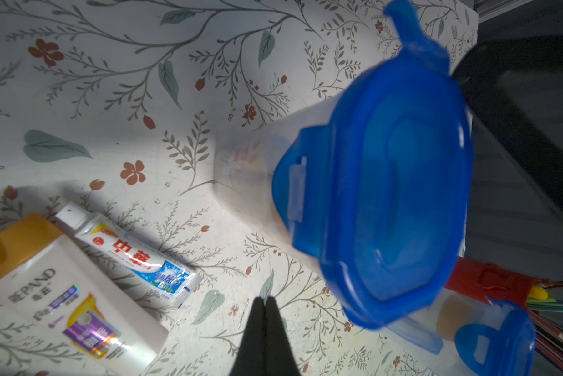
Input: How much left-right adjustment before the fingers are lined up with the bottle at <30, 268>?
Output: left: 128 mm
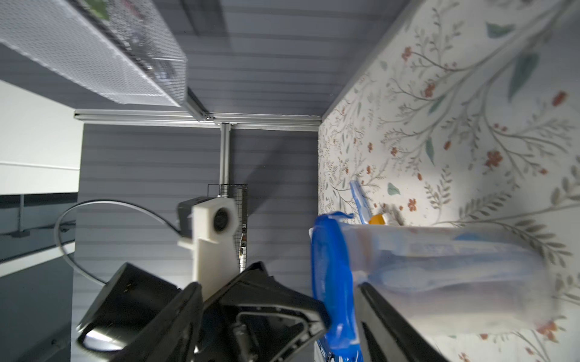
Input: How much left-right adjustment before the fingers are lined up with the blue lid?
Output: right: 32 mm
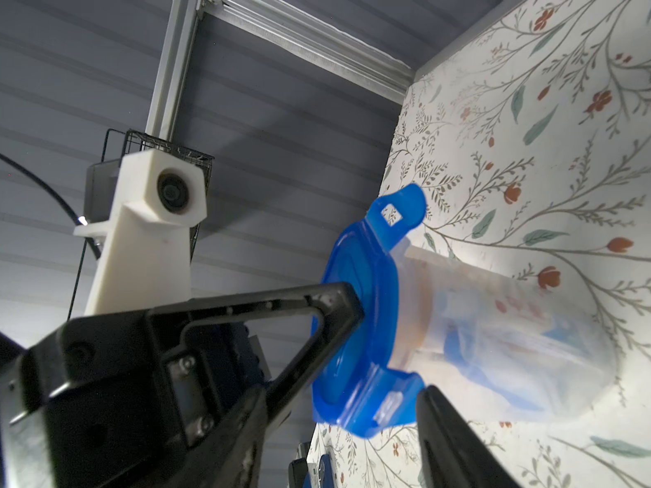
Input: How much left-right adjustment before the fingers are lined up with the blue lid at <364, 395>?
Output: right: 6 mm
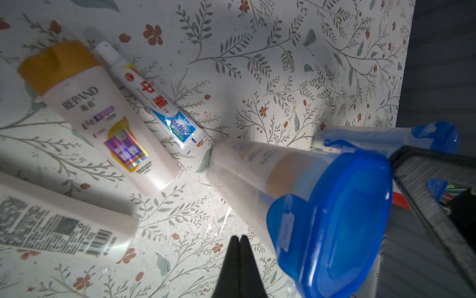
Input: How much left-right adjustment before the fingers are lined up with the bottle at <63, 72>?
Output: left: 113 mm
